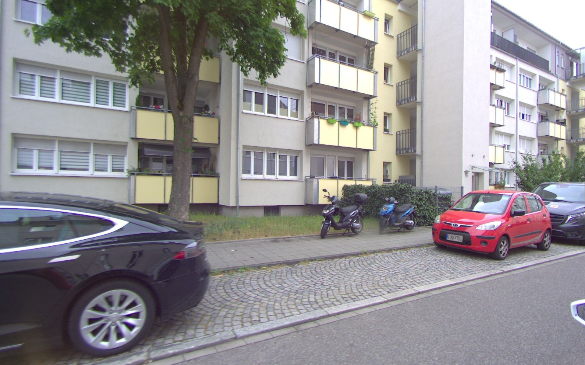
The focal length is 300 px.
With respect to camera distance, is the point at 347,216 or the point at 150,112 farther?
the point at 150,112

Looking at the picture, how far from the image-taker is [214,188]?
1415 centimetres

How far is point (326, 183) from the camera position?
47.2 feet

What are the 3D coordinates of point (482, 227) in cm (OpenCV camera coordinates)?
(420, 93, 673)

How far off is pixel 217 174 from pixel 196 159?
2988mm

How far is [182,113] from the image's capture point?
8224 millimetres

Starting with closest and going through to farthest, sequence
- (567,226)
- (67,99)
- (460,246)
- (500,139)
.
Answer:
(460,246), (567,226), (67,99), (500,139)

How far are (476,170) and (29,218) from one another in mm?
17222

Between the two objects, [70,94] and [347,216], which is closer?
[347,216]

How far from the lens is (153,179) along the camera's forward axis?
42.5ft

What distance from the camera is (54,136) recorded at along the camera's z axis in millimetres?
11979

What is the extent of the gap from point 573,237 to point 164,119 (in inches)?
604

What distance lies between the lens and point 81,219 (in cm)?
312

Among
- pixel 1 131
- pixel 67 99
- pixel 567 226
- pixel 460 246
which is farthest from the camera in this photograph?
pixel 67 99

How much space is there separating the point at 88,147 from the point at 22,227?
10.6m

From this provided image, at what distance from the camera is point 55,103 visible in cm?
1175

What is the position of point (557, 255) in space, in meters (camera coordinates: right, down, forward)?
(6.25, 1.61, 7.15)

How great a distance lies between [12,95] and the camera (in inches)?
438

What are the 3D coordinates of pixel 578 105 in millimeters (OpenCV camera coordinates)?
(30365, -8204, 32108)

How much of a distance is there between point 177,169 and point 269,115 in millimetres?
6068

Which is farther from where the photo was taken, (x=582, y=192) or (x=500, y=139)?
(x=500, y=139)

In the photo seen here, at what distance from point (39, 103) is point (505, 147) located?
30553 mm

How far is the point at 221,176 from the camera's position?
44.4ft
